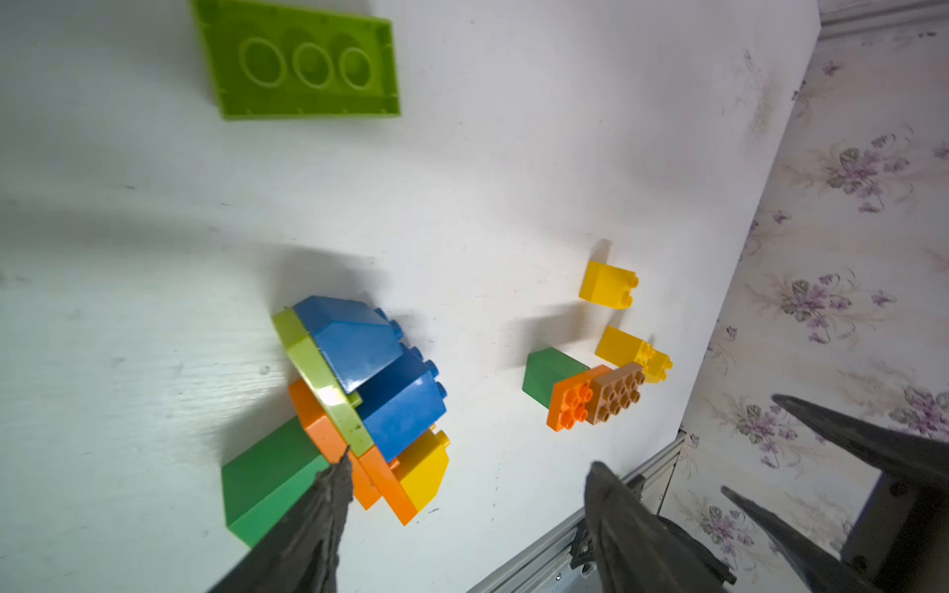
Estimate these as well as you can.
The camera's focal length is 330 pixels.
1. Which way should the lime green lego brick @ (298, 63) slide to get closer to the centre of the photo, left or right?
right
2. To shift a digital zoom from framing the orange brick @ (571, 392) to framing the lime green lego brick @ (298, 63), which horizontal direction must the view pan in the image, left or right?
left
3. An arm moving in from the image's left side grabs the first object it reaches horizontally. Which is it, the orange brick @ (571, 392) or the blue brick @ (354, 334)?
the blue brick
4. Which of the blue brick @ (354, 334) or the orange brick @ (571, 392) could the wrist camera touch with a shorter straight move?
the blue brick
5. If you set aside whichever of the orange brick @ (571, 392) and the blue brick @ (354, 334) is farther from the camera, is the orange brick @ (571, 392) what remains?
no
